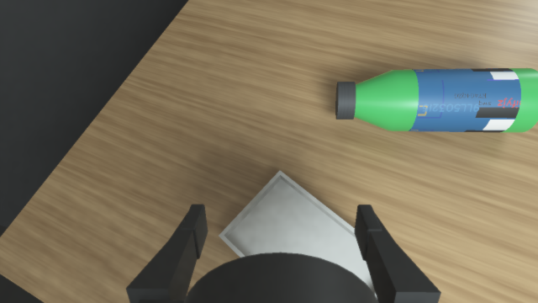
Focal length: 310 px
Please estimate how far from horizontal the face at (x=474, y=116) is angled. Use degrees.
Approx. 65 deg
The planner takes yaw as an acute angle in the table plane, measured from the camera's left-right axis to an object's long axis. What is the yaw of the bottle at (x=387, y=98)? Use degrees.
Approx. 5 deg
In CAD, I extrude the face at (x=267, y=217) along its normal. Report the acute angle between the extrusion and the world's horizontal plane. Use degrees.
Approx. 90 deg
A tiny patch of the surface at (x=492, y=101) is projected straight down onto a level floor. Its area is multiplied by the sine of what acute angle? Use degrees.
Approx. 52 deg
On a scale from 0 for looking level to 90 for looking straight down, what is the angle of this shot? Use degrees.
Approx. 62 deg
